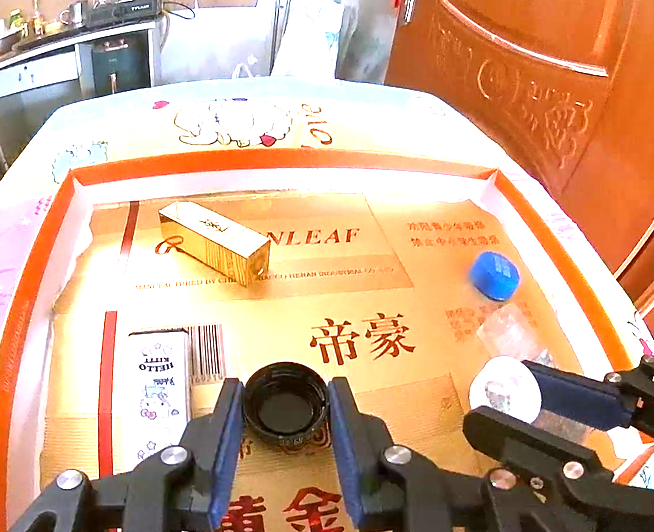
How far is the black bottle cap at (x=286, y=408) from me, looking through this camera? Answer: Along the camera's viewing axis, the black bottle cap at (x=286, y=408) is 0.118 meters out.
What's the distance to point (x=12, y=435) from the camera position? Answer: The image puts point (x=12, y=435) at a depth of 0.077 meters.
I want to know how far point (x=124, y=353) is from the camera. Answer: Measured from the camera, point (x=124, y=353) is 0.125 meters away.
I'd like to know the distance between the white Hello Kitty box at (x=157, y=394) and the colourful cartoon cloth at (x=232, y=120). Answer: Straight-line distance, the white Hello Kitty box at (x=157, y=394) to the colourful cartoon cloth at (x=232, y=120): 0.259 meters.
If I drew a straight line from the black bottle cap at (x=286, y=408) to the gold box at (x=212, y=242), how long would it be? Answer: Measured point to point, the black bottle cap at (x=286, y=408) and the gold box at (x=212, y=242) are 0.081 meters apart.
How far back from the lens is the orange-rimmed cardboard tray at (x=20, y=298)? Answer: The range from the camera to the orange-rimmed cardboard tray at (x=20, y=298) is 0.104 meters.
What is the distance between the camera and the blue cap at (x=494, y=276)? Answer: The distance between the lens and the blue cap at (x=494, y=276) is 0.183 meters.
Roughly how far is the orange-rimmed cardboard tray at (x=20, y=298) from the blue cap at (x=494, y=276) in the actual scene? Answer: A string stretched from the orange-rimmed cardboard tray at (x=20, y=298) to the blue cap at (x=494, y=276) would measure 0.233 meters.
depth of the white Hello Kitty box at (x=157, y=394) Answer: Relative to the camera, the white Hello Kitty box at (x=157, y=394) sits at a depth of 0.106 meters.
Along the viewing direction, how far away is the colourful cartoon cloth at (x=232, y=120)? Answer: The distance between the lens and the colourful cartoon cloth at (x=232, y=120) is 0.293 meters.
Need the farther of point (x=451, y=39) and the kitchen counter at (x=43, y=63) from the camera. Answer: Measured from the camera, the farther of point (x=451, y=39) and the kitchen counter at (x=43, y=63) is the kitchen counter at (x=43, y=63).
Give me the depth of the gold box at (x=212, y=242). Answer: The gold box at (x=212, y=242) sits 0.155 meters from the camera.
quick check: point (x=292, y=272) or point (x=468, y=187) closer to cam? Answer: Between point (x=292, y=272) and point (x=468, y=187), the one more in the foreground is point (x=292, y=272).
